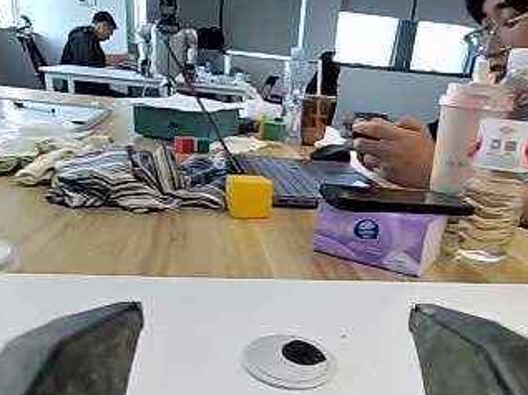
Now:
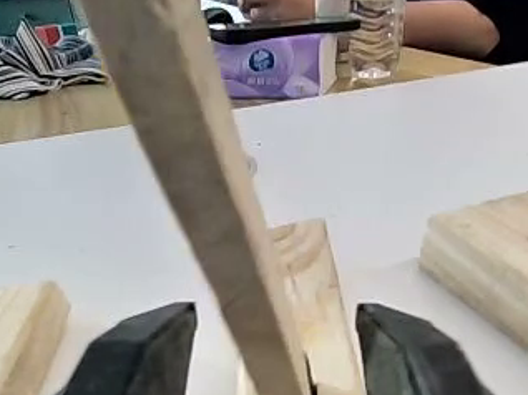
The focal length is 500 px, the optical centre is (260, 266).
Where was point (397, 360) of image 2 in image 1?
on the gripper
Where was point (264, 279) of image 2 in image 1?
moved
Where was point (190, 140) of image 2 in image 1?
out of view
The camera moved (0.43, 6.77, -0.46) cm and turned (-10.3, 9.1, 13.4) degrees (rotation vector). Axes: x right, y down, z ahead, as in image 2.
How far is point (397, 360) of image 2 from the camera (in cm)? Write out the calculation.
Same point in image 1: it moves with the camera, so can't triangulate
Depth ≈ 7.1 cm
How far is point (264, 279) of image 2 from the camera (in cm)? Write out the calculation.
Same point in image 1: it moved, so can't triangulate
Depth ≈ 7.6 cm
